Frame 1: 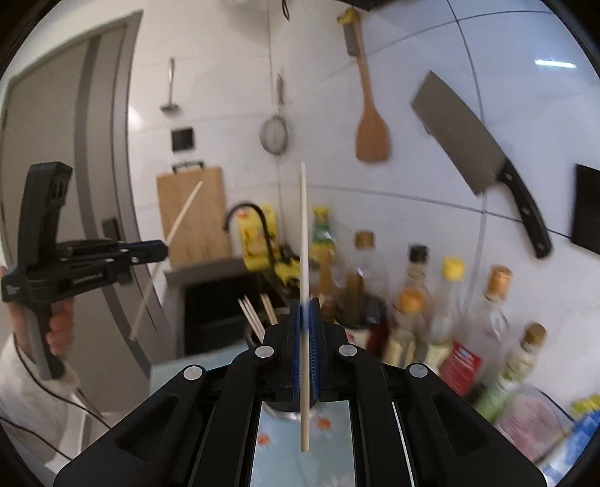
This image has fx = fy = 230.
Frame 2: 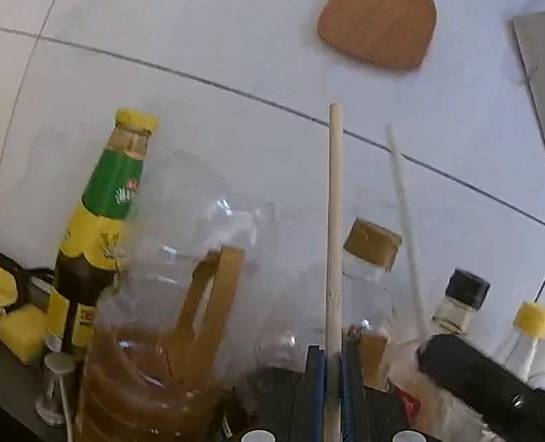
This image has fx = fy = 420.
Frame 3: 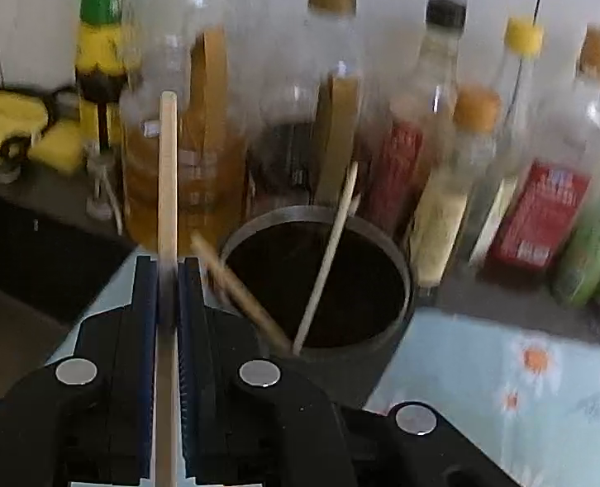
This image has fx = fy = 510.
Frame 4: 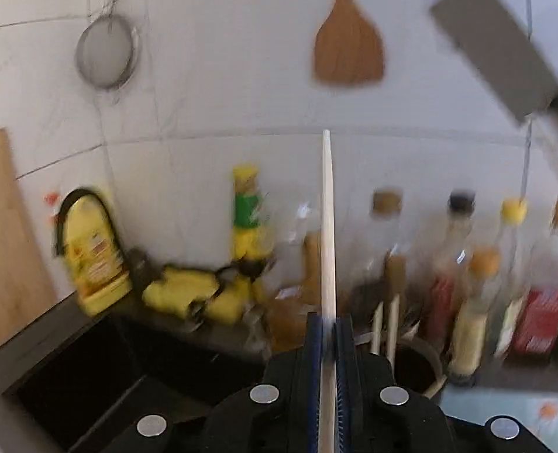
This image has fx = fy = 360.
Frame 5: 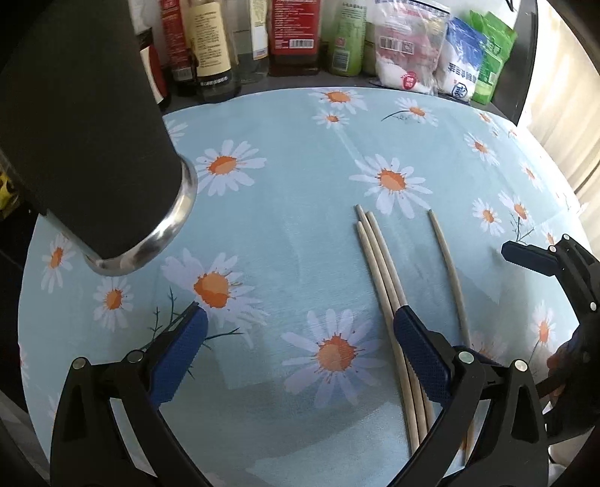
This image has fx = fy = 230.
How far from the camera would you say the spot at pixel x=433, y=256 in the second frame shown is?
It's roughly 33.9 centimeters from the lens.

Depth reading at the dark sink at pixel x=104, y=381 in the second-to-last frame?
Close to 65.3 centimeters.

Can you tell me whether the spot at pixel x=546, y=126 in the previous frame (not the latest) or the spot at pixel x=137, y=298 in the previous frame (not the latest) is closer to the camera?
The closer one is the spot at pixel x=546, y=126 in the previous frame (not the latest).

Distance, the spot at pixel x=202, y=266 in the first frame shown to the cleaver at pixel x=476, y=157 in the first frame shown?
Approximately 91.8 centimeters.

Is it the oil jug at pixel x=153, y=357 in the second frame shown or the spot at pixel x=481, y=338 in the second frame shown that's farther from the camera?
The spot at pixel x=481, y=338 in the second frame shown is deeper.

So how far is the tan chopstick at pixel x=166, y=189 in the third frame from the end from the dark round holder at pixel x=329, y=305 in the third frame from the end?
It's about 19.6 centimeters.

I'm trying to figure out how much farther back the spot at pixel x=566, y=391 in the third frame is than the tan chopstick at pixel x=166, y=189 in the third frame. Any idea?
Close to 26.9 centimeters.

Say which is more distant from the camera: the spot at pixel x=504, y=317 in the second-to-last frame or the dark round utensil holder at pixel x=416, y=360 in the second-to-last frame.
Probably the spot at pixel x=504, y=317 in the second-to-last frame.

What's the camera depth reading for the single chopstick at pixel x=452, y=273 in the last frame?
Around 13.1 centimeters.

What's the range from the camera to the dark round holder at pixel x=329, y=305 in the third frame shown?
Around 31.7 centimeters.

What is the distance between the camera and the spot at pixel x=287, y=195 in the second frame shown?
Maybe 36.2 centimeters.

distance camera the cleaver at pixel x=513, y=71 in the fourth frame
Maybe 32.3 centimeters.

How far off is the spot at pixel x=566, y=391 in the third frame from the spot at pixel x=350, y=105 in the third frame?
Somewhere around 32.2 centimeters.

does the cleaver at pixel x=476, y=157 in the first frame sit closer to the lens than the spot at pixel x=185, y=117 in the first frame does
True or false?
True

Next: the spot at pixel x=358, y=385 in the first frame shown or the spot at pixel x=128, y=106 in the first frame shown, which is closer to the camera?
The spot at pixel x=358, y=385 in the first frame shown is in front.

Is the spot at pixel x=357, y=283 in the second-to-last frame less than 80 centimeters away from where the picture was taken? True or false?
True

